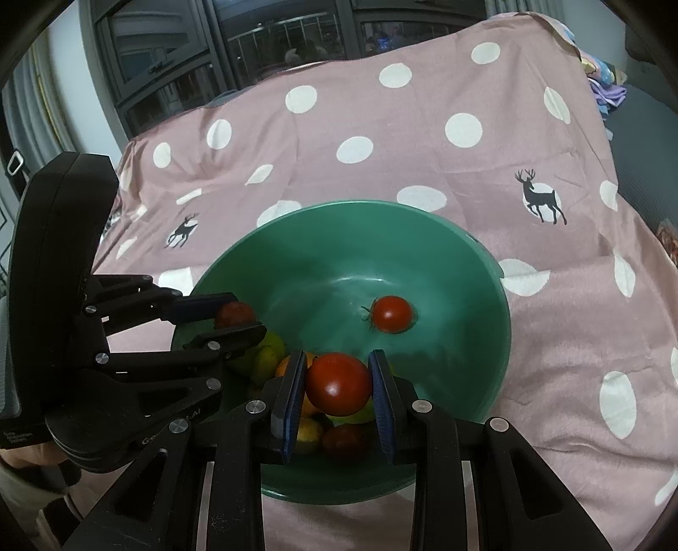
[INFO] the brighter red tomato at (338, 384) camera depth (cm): 10
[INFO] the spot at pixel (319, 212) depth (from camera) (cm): 21
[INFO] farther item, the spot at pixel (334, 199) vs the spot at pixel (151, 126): spot at pixel (151, 126)
